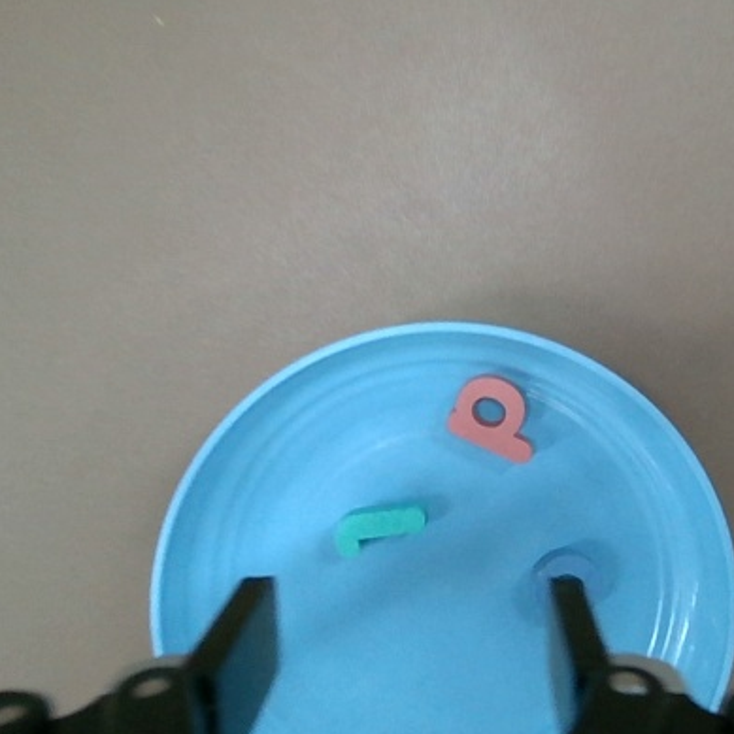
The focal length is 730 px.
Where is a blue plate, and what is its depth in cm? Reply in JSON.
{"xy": [416, 636], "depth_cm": 26.1}
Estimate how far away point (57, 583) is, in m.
0.267
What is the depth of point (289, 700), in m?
0.260
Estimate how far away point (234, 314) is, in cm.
26.4
